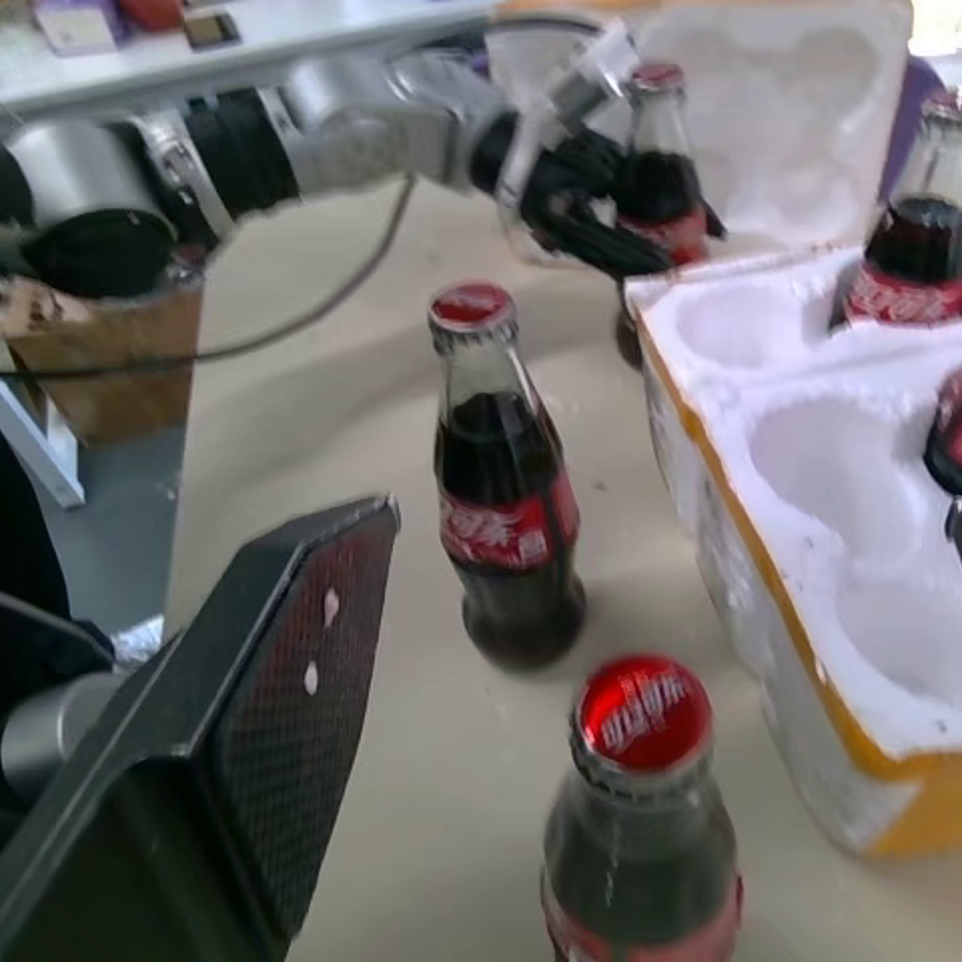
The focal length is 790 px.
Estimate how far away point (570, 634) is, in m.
0.354
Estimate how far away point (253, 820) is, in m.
0.062
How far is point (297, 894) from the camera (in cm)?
7.0
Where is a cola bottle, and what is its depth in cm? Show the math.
Position in the image: (510, 510)
Endpoints: (438, 481), (564, 470)
Size in the image = √((564 - 438)² + (481 - 470)²) = 126 px
Real size ≈ 4.8 cm
Distance = focal length · real size / size in the image = 790 · 4.8 / 126 = 30.1 cm
